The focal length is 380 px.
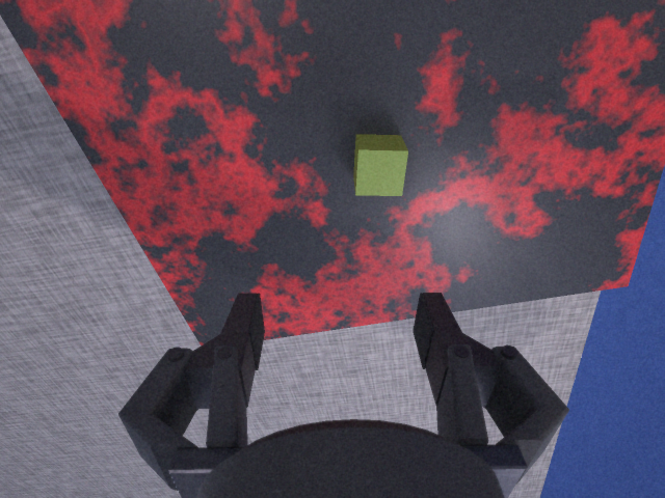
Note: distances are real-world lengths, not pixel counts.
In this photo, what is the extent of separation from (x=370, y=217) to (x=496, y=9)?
149 millimetres

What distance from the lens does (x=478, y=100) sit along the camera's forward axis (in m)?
0.240

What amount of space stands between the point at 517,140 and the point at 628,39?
0.077m

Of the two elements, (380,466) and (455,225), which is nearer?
(380,466)

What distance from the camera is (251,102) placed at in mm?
241

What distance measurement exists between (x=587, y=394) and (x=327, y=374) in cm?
200.7

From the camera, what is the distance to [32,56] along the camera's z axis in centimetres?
22.7

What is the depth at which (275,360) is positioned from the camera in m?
0.386

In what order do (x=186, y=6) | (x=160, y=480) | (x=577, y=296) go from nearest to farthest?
(x=186, y=6), (x=577, y=296), (x=160, y=480)

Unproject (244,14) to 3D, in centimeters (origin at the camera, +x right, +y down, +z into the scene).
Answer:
(-5.0, -13.4, 21.4)

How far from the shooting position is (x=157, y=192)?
0.277 meters

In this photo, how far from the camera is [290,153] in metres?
0.260

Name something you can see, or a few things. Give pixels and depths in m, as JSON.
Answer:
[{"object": "cube", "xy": [379, 165], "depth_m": 0.233}]

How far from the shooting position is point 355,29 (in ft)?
0.716

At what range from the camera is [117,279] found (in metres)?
0.326

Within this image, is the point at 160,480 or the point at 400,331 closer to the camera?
the point at 400,331

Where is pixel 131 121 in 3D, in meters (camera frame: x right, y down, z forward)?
(-0.133, -0.084, 0.248)

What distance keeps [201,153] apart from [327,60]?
4.15 inches
